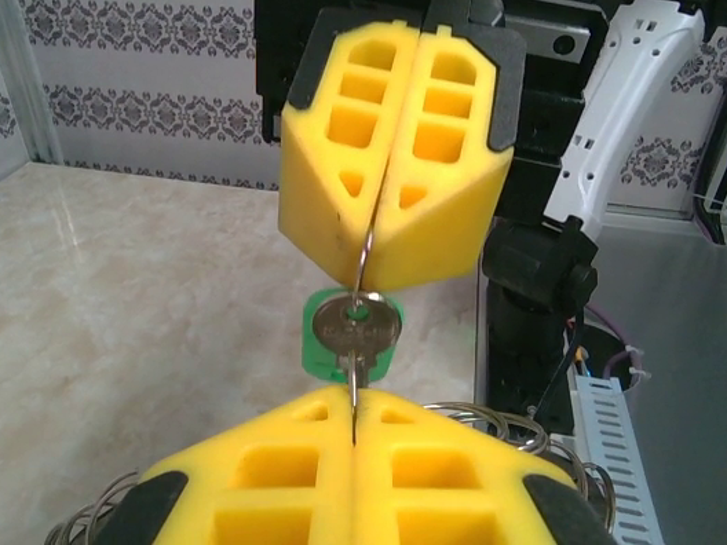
Along the gripper's pointing direction, would the green-tagged key near (327, 310) lie beyond a 30 millimetres advance? (yes/no) No.
What is the distance that the fingertips are from the green tag near (311, 351), in millimeters? About 20 millimetres.
how far left or right do the fingers have to go to be in line with the green-tagged key near (327, 310)
Report lengths in millimeters. Left 6 millimetres.
In the wrist image, what vertical offset does the green-tagged key near (327, 310) have from the end effector's pointing axis, in millimeters? Up 9 millimetres.
